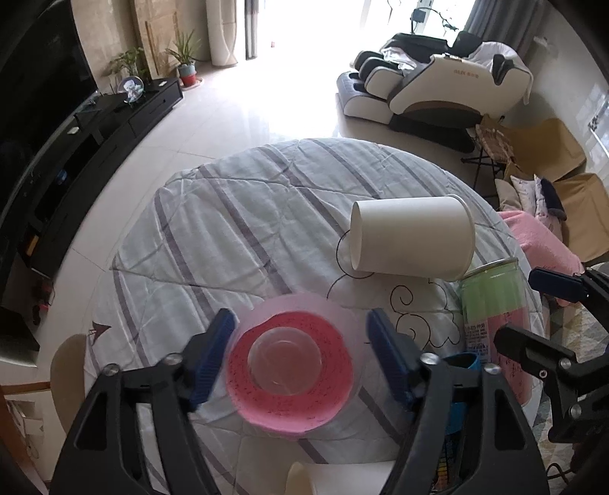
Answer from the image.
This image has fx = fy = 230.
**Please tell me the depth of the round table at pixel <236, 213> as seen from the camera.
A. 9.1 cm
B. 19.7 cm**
B

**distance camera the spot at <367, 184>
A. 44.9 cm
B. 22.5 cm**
B

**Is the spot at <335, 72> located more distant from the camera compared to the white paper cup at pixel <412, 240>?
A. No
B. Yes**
B

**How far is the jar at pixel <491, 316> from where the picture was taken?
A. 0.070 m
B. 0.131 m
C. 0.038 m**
B

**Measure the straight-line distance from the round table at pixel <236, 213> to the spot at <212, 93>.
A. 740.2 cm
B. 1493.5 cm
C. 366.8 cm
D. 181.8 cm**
D

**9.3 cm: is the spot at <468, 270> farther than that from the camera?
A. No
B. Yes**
B

